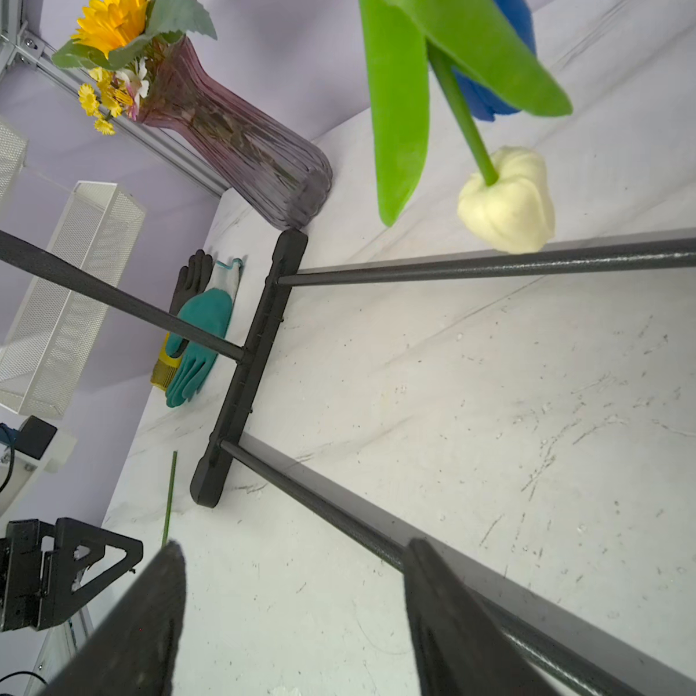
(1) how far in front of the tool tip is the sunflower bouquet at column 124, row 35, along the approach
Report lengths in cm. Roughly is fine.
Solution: 32 centimeters
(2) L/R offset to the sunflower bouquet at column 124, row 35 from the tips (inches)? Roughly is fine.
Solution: 5 inches to the left
